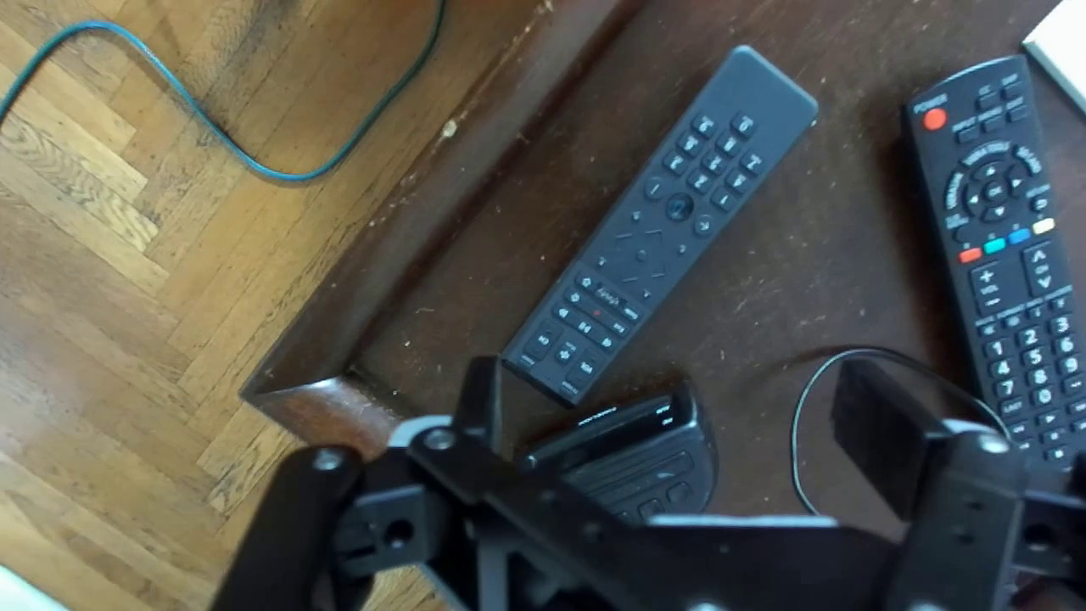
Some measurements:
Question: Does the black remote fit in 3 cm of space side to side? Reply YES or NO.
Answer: NO

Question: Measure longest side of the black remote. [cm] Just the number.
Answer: 17.5

